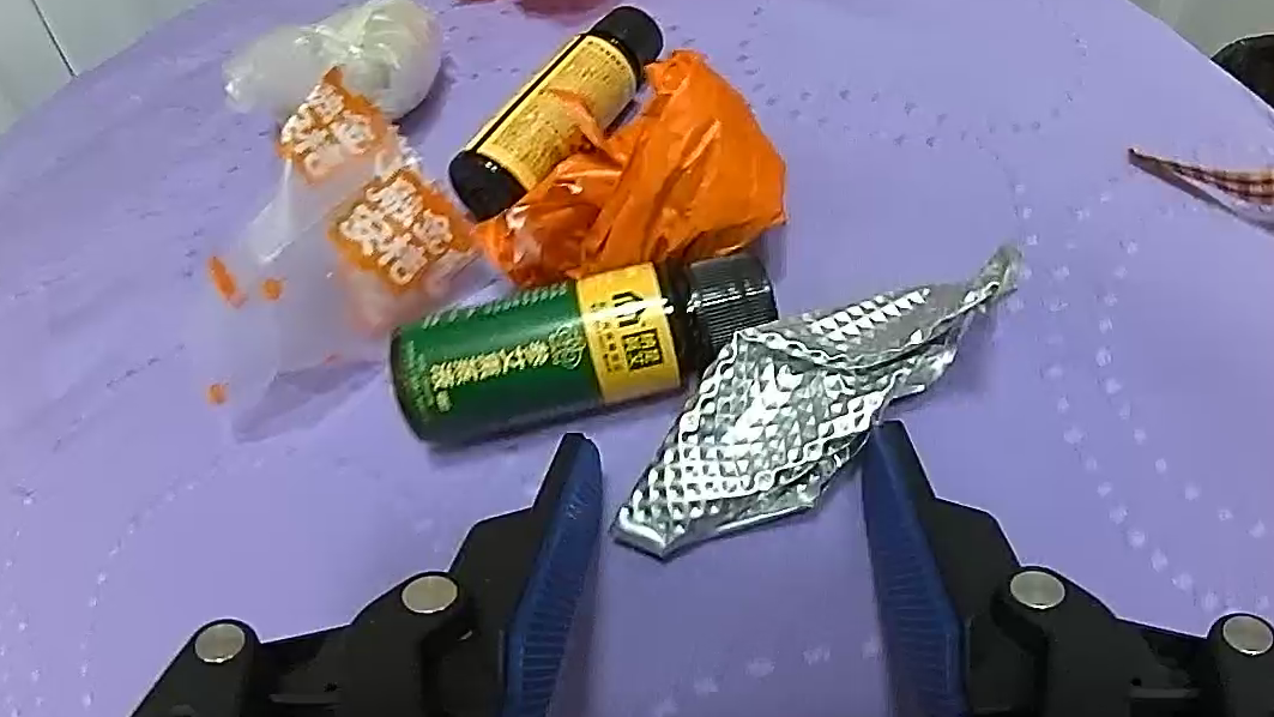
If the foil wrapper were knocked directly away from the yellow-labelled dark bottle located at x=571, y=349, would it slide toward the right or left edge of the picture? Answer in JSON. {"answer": "right"}
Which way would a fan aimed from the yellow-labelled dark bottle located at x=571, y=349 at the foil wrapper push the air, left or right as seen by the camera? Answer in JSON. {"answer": "right"}
